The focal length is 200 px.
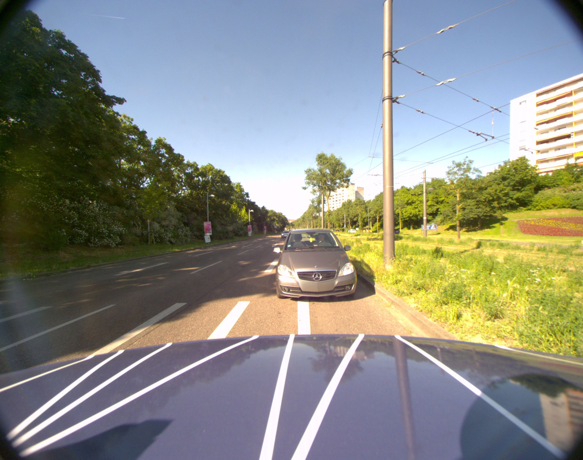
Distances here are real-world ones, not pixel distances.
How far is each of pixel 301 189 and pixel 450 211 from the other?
30.9 m

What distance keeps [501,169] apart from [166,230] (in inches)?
2132

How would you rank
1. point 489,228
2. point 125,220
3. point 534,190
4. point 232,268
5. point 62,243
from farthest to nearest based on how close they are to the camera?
point 534,190 → point 489,228 → point 125,220 → point 62,243 → point 232,268

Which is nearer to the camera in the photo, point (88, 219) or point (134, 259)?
point (134, 259)

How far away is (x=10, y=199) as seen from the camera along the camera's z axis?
36.3ft

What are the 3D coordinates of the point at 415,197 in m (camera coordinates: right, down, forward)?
(28.86, -8.22, 48.24)

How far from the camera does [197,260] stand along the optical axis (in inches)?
496

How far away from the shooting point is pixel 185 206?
27275 mm

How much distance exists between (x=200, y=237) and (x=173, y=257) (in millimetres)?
14160

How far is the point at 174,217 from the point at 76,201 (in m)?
8.97

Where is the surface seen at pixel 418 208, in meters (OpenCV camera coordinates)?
(28.96, -5.32, 46.95)

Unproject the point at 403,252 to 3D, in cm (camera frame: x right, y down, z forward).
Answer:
(555, 101, 1026)

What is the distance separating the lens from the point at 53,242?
1156cm

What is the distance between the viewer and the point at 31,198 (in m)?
12.0

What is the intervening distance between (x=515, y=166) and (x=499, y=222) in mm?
9834

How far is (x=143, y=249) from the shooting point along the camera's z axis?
56.5 ft

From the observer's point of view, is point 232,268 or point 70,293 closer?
point 70,293

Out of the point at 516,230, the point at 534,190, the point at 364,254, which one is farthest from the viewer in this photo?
the point at 534,190

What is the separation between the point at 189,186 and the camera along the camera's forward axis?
86.3 feet

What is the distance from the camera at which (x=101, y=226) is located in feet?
51.4

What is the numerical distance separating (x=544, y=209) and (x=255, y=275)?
50.6 meters

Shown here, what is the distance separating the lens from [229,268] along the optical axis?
374 inches

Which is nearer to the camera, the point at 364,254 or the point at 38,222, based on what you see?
the point at 364,254
